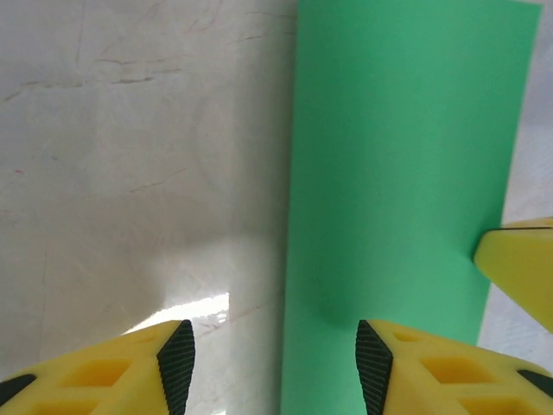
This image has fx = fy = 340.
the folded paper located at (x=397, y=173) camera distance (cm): 11
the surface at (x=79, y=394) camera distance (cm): 6
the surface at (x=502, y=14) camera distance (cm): 11
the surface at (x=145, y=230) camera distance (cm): 9
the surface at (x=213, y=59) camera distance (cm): 9
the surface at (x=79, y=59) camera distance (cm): 8
